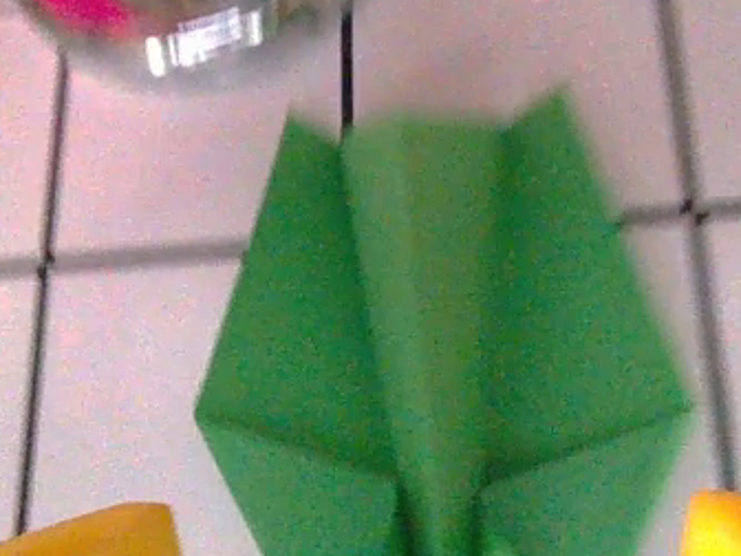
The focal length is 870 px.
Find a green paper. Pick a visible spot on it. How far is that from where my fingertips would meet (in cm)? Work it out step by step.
Where the fingertips would meet: pixel (426, 545), depth ≈ 9.3 cm
Green paper: pixel (444, 407), depth ≈ 22.3 cm
Forward = object depth − fingertip depth = 22.3 − 9.3 = 13.0 cm
Right of the fingertips ≈ 0.7 cm
Down from the fingertips ≈ 1.3 cm
Total distance = √(forward² + right² + down²) = √(13.0² + 0.7² + 1.3²) = 13.1 cm
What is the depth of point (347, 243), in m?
0.25
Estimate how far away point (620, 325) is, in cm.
22.7
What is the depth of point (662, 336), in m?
0.22
